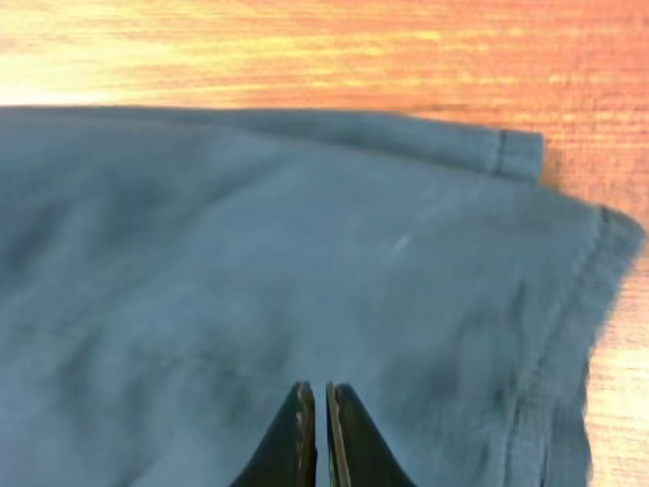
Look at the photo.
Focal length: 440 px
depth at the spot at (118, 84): 144 mm
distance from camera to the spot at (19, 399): 141 mm
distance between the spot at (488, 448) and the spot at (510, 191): 72 mm
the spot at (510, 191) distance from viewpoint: 124 mm
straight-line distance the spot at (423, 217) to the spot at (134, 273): 91 mm
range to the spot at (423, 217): 127 mm
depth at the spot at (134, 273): 138 mm
